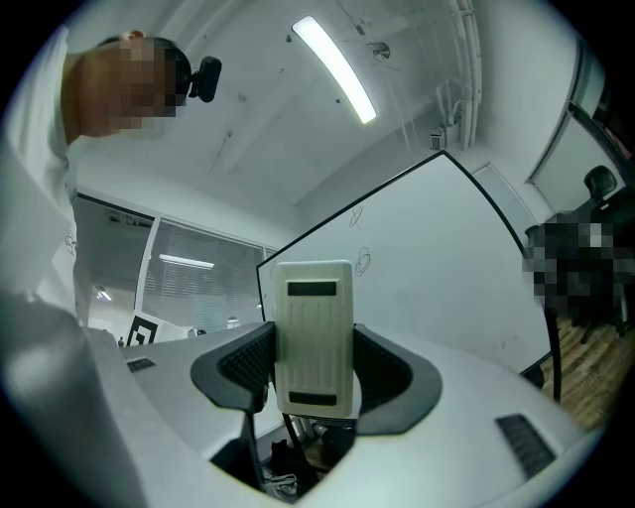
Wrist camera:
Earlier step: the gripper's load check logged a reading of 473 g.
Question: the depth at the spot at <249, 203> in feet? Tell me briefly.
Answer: About 6.9 feet.

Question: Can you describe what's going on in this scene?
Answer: This is a wide fisheye view of a bright indoor room with white walls, a lit ceiling light and a large whiteboard. In the foreground, two dark gripper fingers are on either side of a pale, upright object. A person with a blurred face is at the left, and there is a wooden-looking floor at the right.

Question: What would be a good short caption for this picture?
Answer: Gripper holding a cream object near a whiteboard

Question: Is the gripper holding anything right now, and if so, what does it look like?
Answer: Yes, a cream-coloured rectangular object with ridges and two dark strips is held between its two dark fingers.

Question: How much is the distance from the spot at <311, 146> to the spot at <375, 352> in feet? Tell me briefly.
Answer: About 9.0 feet apart.

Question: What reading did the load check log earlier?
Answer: The load check logged a reading of 473 g.

